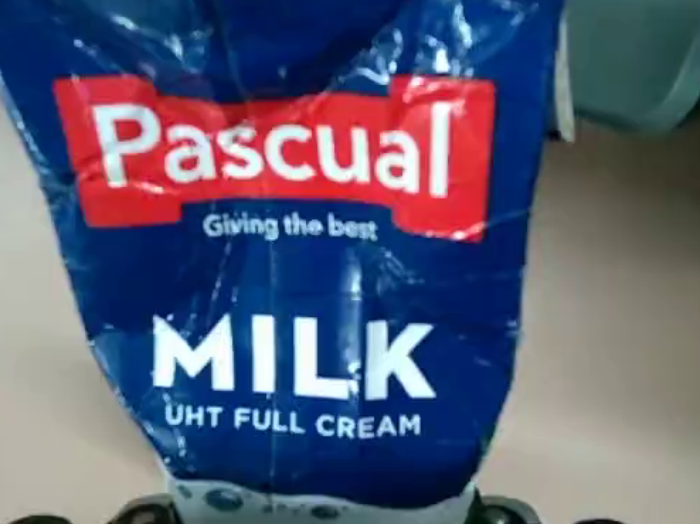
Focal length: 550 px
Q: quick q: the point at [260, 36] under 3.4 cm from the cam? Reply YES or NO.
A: NO.
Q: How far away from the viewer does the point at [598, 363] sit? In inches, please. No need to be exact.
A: 16 in, roughly.
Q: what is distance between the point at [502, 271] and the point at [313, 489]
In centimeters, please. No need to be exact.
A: Around 4 cm.
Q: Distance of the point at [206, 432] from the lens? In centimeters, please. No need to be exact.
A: Roughly 8 cm from the viewpoint.
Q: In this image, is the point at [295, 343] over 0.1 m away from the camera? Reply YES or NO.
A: NO.
